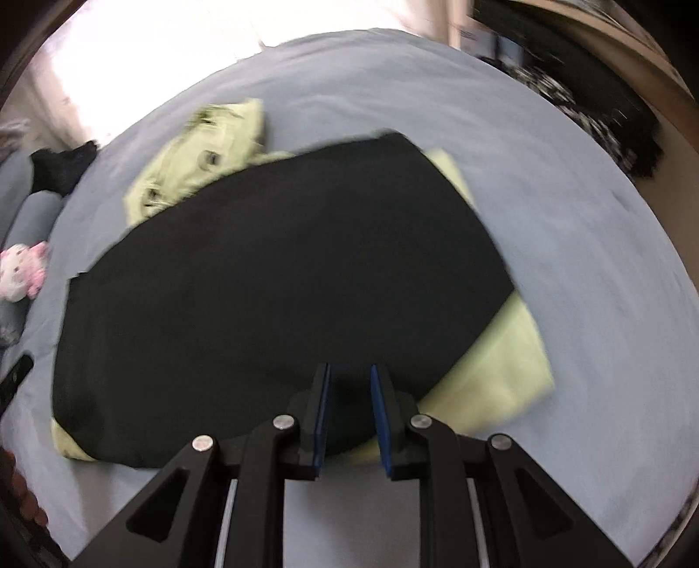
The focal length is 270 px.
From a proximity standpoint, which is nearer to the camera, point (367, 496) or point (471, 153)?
point (367, 496)

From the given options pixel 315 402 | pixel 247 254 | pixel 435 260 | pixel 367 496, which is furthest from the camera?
pixel 247 254

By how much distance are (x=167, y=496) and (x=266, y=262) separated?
181 mm

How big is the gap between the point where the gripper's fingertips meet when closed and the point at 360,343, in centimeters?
4.1

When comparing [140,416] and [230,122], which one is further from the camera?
[230,122]

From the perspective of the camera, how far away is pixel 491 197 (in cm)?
21.8

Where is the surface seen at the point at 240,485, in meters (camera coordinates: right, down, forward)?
(-0.028, 0.048, 0.053)

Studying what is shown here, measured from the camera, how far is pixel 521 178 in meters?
0.224

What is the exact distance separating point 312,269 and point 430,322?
93mm

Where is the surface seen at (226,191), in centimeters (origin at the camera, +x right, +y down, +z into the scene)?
(-13.2, -11.7, 24.9)

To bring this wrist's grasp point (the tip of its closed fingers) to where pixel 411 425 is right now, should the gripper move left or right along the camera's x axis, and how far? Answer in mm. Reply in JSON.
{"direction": "right", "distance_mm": 19}

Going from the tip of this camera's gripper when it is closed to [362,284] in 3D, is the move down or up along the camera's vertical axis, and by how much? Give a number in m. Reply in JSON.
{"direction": "up", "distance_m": 0.048}

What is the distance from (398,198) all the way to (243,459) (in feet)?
0.698

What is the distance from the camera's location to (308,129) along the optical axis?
307 mm

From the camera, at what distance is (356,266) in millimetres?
194

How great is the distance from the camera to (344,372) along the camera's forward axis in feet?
0.529

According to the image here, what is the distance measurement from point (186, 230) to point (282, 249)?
0.412ft

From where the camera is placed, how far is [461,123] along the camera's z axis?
276 millimetres

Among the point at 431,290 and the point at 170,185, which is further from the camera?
the point at 170,185

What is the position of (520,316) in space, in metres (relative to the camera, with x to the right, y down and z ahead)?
(0.115, 0.011, 0.155)

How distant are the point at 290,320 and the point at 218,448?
0.389 ft

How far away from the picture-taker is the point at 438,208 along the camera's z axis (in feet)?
0.664

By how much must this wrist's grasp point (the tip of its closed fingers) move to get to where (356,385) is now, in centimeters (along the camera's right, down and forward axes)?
(0.3, 1.5, 2.7)

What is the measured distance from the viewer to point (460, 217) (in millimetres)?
196

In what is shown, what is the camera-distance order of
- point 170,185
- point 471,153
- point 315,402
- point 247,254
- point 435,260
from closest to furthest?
point 315,402, point 435,260, point 247,254, point 471,153, point 170,185

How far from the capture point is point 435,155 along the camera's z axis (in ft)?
0.792

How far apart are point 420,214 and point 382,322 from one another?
0.096 metres
